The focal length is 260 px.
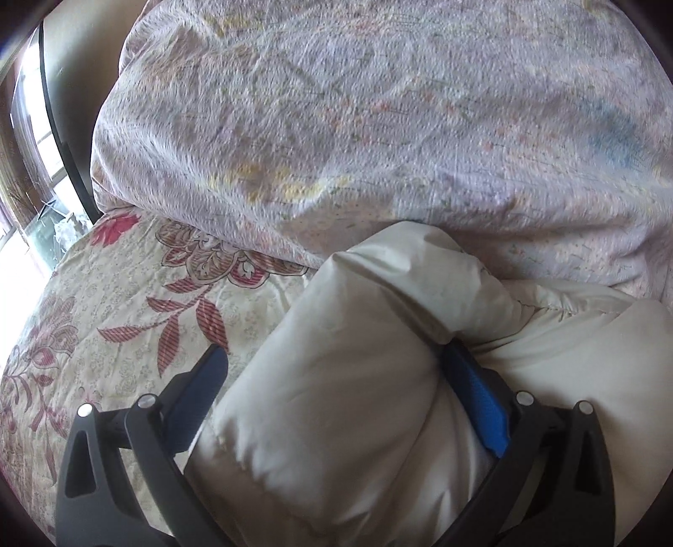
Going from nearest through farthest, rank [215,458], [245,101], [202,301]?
[215,458] → [245,101] → [202,301]

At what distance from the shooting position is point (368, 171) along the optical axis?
11.2 centimetres

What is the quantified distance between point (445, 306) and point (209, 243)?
0.16 meters

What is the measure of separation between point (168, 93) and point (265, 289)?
0.17 meters

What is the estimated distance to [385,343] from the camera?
0.09 metres

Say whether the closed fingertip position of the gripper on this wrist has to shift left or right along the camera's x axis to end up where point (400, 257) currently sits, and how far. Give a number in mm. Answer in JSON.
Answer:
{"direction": "right", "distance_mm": 24}

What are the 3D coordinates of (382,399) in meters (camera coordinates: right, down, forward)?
(0.016, 0.043, 0.080)

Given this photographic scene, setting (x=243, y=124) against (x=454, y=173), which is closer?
(x=454, y=173)

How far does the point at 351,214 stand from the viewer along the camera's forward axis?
11.6 centimetres

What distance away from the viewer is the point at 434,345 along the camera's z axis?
103 mm

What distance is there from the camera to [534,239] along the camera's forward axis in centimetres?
9.9

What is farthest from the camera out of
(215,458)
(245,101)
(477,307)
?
(245,101)

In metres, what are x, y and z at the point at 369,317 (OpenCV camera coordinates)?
(0.012, 0.015, 0.088)

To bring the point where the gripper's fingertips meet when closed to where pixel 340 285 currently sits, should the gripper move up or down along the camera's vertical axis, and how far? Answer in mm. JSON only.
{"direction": "up", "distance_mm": 31}

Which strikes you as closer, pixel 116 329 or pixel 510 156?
pixel 510 156

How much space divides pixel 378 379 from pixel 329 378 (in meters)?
0.02

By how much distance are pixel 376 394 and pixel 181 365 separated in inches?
4.33

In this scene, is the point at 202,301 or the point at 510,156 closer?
the point at 510,156

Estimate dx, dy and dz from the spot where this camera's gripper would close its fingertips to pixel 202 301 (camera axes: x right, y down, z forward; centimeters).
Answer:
(-8.3, -1.8, 1.5)

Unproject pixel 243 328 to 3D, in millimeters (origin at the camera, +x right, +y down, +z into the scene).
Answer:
(-51, 30, 136)

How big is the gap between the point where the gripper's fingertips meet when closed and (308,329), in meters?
0.05

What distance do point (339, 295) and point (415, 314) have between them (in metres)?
0.03

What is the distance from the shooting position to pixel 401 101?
0.339 feet

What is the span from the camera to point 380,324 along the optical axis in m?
0.09

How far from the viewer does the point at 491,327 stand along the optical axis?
9.5 cm

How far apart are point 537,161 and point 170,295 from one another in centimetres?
22.7

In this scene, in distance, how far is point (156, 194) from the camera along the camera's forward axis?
0.15 metres
